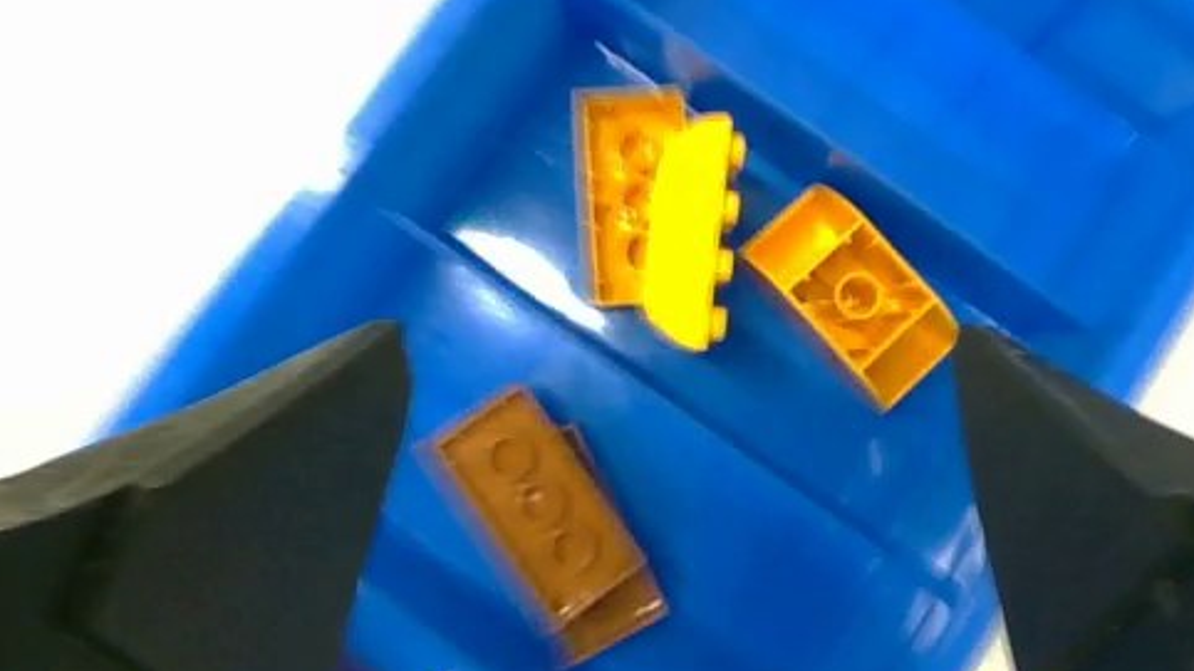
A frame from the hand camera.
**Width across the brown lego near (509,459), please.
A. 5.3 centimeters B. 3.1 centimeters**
B

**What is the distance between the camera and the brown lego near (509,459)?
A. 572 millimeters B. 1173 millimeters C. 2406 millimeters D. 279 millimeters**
D

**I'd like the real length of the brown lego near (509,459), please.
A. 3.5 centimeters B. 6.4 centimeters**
B

